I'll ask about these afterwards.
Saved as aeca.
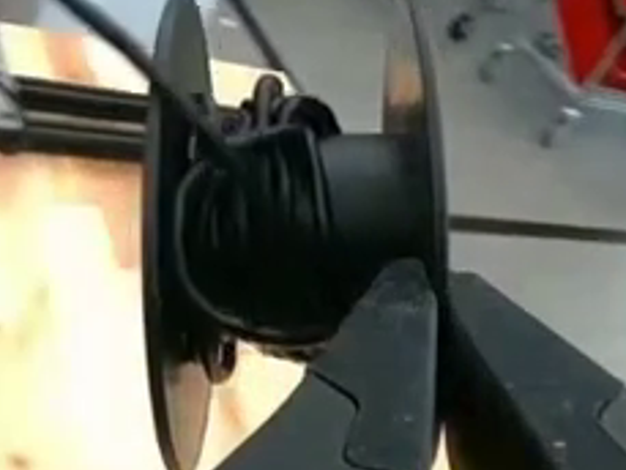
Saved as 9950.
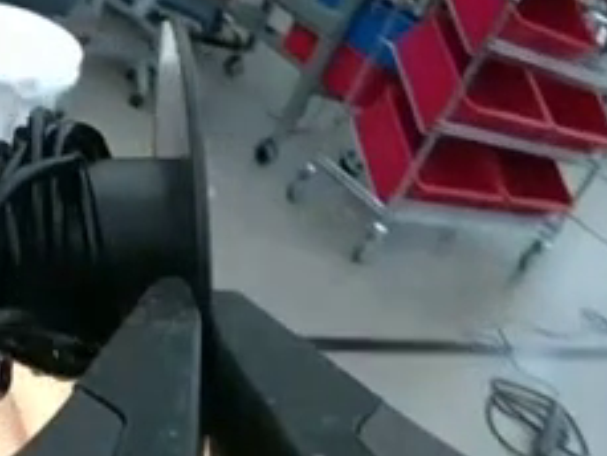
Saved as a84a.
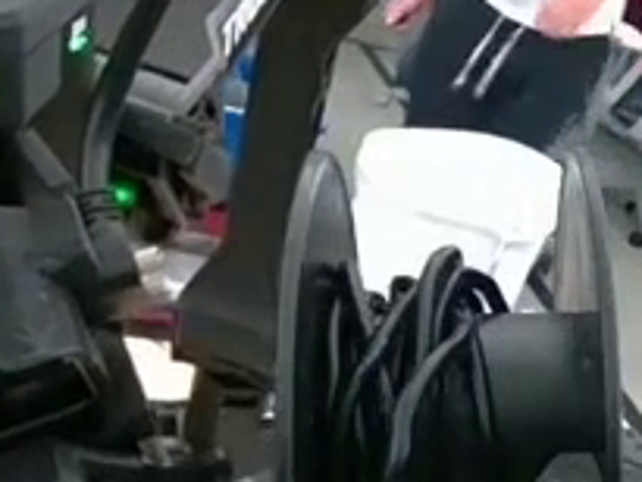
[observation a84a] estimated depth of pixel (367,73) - 4.221 meters.
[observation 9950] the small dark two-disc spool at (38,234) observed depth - 0.117 meters.
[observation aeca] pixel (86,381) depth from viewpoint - 0.547 meters.
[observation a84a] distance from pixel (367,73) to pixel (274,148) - 3.672 meters.
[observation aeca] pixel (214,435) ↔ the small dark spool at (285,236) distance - 0.457 meters.
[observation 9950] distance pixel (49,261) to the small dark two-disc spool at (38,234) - 0.004 meters.
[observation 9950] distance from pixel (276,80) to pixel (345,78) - 1.317 meters.
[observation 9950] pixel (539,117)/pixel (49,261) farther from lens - Pixel (539,117).
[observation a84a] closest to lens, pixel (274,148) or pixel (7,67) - Pixel (7,67).
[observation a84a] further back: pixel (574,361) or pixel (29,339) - Pixel (29,339).
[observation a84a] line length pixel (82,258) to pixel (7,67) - 0.053 meters.
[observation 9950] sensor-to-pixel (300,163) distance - 3.917 meters.
